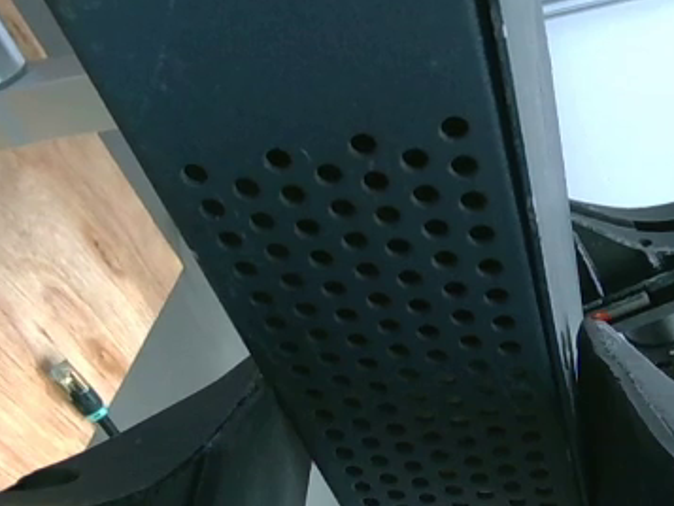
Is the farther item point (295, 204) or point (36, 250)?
point (36, 250)

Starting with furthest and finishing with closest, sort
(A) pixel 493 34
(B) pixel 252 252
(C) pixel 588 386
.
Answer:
(C) pixel 588 386
(B) pixel 252 252
(A) pixel 493 34

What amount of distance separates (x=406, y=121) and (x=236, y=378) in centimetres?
5.4

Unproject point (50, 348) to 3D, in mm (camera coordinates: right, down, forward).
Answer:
(-159, 53, 438)

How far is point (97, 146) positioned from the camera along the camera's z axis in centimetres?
50.0

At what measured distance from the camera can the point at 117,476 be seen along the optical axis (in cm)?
7.9

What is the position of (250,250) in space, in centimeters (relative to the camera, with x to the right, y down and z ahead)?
(-1.1, 0.0, 9.5)

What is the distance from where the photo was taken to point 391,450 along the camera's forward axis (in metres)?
0.118

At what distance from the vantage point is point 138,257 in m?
0.522

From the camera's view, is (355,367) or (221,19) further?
(355,367)

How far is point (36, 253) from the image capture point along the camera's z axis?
44.0cm

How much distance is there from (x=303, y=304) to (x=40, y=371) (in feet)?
1.212

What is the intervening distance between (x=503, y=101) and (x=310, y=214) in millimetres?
27

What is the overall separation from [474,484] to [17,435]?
0.349 metres

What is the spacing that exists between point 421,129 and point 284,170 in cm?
1.7

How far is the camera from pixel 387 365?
0.105 meters

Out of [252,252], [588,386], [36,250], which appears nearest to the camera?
[252,252]

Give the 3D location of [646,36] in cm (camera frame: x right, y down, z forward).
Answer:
(39.3, -27.6, 88.8)

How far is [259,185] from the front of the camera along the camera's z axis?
8.7cm

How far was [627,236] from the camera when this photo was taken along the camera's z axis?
440 millimetres

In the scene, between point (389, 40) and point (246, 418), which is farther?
point (246, 418)

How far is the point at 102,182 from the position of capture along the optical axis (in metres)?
0.501

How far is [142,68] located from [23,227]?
0.386 metres
